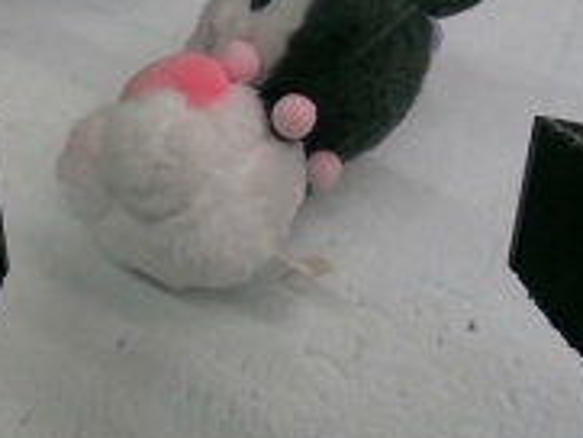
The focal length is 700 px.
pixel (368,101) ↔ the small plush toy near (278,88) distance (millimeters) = 22
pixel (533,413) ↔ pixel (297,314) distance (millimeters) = 58
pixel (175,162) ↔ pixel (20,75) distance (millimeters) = 105
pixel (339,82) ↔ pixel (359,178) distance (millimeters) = 49
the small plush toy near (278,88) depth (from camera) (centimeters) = 16.3
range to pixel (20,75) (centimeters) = 21.8
